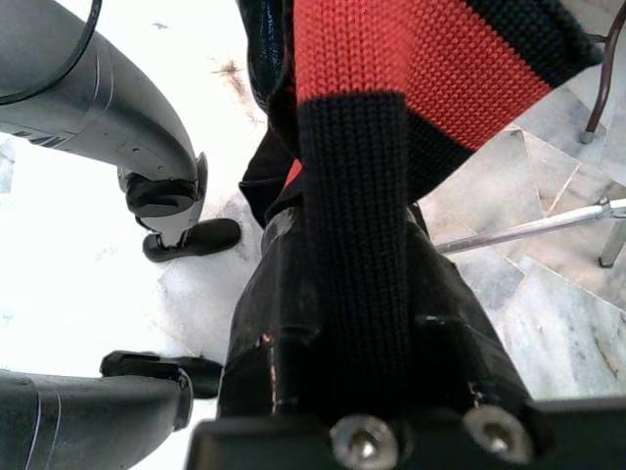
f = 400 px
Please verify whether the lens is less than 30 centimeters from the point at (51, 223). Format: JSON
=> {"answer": false}
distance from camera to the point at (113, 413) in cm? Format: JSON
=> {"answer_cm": 31.4}
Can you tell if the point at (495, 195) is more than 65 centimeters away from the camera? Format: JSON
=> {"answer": true}
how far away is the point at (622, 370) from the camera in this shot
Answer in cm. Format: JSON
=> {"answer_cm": 84.7}
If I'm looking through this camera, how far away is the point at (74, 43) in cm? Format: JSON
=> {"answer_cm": 26.0}
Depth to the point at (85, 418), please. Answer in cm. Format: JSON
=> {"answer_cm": 28.7}
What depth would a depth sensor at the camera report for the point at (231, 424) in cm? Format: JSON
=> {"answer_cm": 6.2}
